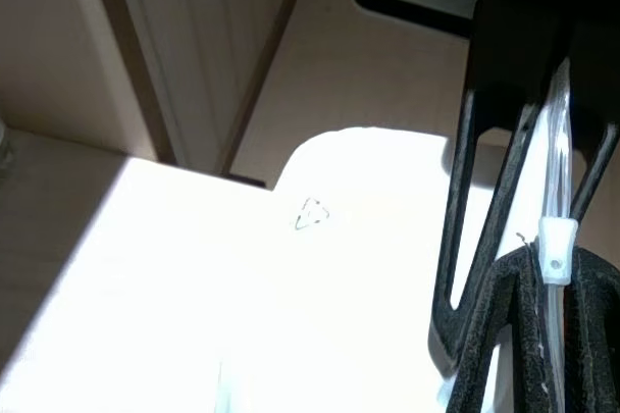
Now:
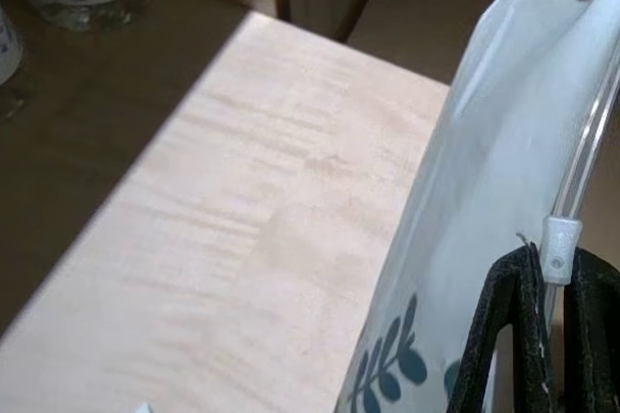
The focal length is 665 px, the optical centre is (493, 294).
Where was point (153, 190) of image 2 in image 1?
[36, 387]
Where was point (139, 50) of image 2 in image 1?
[4, 223]
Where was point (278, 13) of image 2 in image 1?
[158, 155]
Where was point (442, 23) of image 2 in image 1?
[350, 78]
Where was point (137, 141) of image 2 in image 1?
[11, 332]
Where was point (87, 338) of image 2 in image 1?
out of view
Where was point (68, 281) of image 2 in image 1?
out of view
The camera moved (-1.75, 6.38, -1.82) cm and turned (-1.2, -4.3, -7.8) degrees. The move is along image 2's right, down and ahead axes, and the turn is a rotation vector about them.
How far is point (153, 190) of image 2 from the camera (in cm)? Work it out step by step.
Match in image 1: (36, 387)
Lens distortion: small
Corrected for the turn = (36, 387) rotated by (1.2, 4.3, 7.8) degrees = (100, 312)
Shift in y = 312 − 190 = 122 px
Pixels from centre = 312 − 294 = 18 px
Depth = (focal length × move down − pixels from centre × move ahead) ÷ shift = (665 × 6.38 − 18 × (-1.82)) ÷ 122 = (4242.7 − (-32.76)) ÷ 122 = 4275.46 ÷ 122 = 35.0 cm
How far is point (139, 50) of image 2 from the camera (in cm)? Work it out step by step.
Match in image 1: (4, 223)
Lens distortion: small
Corrected for the turn = (4, 223) rotated by (1.2, 4.3, 7.8) degrees = (90, 153)
Shift in y = 153 − 50 = 103 px
Pixels from centre = 153 − 294 = -141 px
Depth = (focal length × move down − pixels from centre × move ahead) ÷ shift = (665 × 6.38 − (-141) × (-1.82)) ÷ 103 = (4242.7 − 256.62) ÷ 103 = 3986.08 ÷ 103 = 38.7 cm
